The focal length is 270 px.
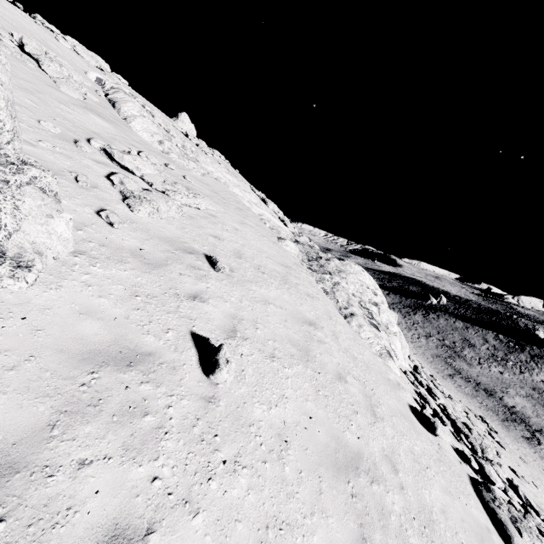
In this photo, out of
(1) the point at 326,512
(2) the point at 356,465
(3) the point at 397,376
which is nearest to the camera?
(1) the point at 326,512

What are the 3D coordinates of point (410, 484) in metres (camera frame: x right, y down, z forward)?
(2.85, 4.35, 5.58)

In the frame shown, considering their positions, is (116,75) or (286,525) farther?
(116,75)

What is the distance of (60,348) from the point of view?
11.1 feet

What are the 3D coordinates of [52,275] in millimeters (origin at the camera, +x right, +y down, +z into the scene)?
(-3376, 59, 4180)

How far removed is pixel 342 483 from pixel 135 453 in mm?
3310

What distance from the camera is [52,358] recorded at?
3238mm

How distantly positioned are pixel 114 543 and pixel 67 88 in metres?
16.4

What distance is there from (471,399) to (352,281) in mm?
29570

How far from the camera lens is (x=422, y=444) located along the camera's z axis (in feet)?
24.7

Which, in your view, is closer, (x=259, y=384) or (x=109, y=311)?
(x=109, y=311)

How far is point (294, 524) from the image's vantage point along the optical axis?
3.39m

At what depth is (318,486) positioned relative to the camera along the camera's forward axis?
13.3 feet

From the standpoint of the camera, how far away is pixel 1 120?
5.50m

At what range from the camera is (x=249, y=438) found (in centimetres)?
400

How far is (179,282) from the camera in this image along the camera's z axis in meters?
6.11

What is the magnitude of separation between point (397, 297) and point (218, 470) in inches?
3051

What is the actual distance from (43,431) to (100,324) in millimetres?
1606

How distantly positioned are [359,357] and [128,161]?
34.3 ft

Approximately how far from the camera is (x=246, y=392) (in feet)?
15.4

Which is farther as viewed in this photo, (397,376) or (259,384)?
(397,376)

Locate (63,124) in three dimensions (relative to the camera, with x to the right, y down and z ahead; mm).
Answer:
(-7138, -5045, 9305)

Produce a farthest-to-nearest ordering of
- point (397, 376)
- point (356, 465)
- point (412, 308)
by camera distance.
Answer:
point (412, 308) → point (397, 376) → point (356, 465)
